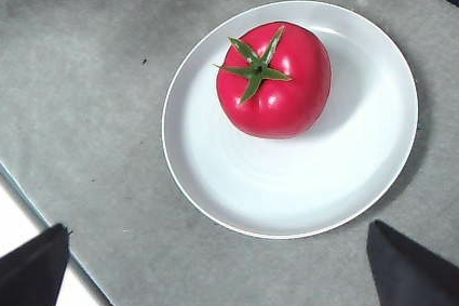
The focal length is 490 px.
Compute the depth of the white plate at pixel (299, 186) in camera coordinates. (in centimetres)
34.4
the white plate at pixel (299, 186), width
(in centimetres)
18.4
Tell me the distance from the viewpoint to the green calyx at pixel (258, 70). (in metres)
0.314
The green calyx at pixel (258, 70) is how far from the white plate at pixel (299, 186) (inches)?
3.5
